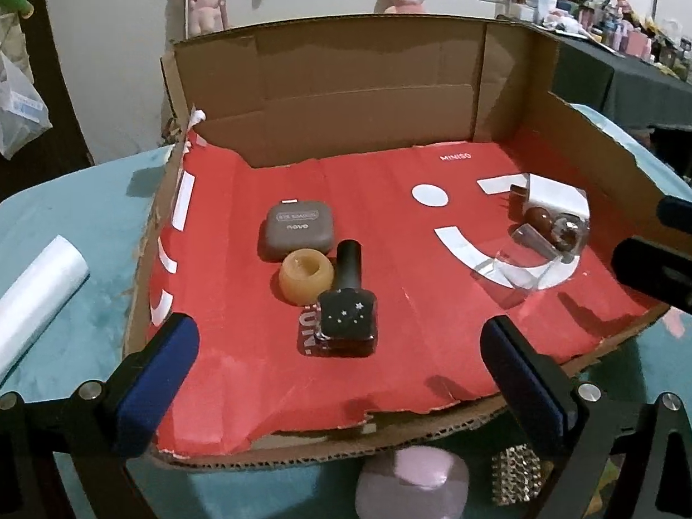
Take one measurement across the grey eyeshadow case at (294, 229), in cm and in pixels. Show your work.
Real span: about 4.8 cm
Edge pixels: (264, 231), (333, 228)
Span in the image = sqrt((333 - 264)^2 + (231 - 228)^2) = 69 px
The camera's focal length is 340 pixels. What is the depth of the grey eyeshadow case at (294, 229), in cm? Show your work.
Distance from the camera = focal length * real span / span in the image = 340 * 4.8 / 69 = 23.7 cm
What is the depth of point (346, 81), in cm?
29.1
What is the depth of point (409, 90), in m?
0.307
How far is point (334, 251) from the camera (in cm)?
24.6
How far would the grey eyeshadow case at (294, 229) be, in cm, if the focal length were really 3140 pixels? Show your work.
Distance from the camera = focal length * real span / span in the image = 3140 * 4.8 / 69 = 218.4 cm
